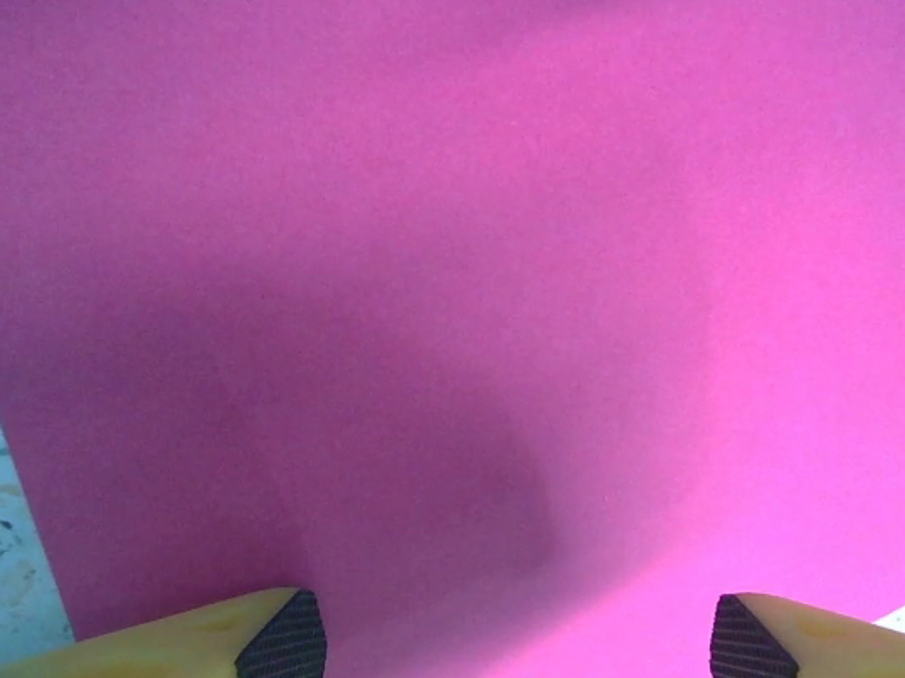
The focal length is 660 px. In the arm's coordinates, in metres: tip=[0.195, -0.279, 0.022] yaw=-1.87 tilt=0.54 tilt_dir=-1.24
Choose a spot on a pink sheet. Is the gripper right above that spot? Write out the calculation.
Pink sheet: pixel (523, 315)
Going straight down, the gripper lands at: (480, 583)
Offset right in the picture ≈ 0.007 m
Offset up in the picture ≈ 0.043 m
Picture right, in the arm's axes = (cos(yaw), sin(yaw)) = (cos(-1.87), sin(-1.87)) = (-0.295, -0.956)
Picture up, in the arm's axes = (-sin(yaw), cos(yaw)) = (0.956, -0.295)
Move = offset right × picture right + offset up × picture up = 0.007 × (-0.295, -0.956) + 0.043 × (0.956, -0.295) = (0.039, -0.019) m
Target = tip + move = (0.195, -0.279) + (0.039, -0.019) = (0.234, -0.298) m
Distance to move = √(0.039² + (-0.019)²) = 0.043 m
Lined up (within 0.02 m)? 0.043 ≥ 0.02, so no
